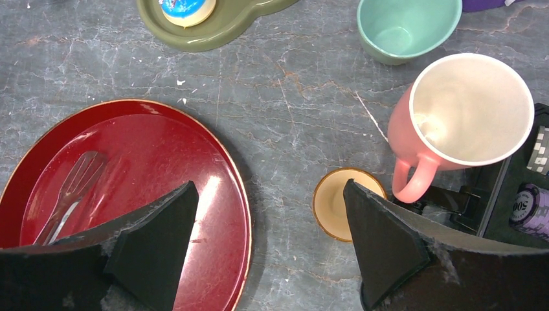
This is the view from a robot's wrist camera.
> Holding the gripper in place, would the pink mug seen at (462,119) need a rightward shift to come in line with it?
A. Yes
B. No
B
> Would the fingertips end up short of the plate seen at (160,148) if the gripper moved forward exactly 0.1 m?
A. No
B. Yes
B
> Pick the pink mug seen at (462,119) as your reference: is the plate seen at (160,148) to the left or to the right in the frame?
A. left
B. right
A
